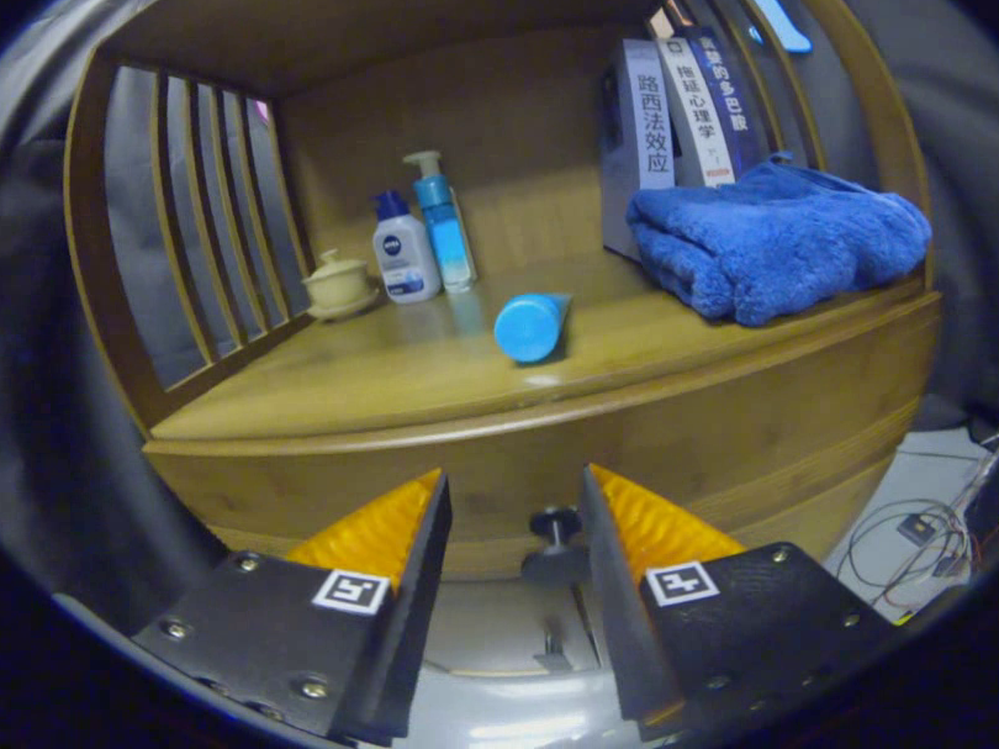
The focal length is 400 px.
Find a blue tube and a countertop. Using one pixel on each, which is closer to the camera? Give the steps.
Blue tube: pixel (532, 326), depth ≈ 19.2 cm
Countertop: pixel (332, 385), depth ≈ 21.9 cm
Compare the depths: 19.2 < 21.9
Answer: blue tube
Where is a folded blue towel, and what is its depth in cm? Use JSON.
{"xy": [776, 241], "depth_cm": 15.9}
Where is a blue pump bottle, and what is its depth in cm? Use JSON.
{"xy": [443, 221], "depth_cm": 42.0}
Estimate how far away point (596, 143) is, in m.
0.463
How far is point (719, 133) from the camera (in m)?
0.299
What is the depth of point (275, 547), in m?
0.190
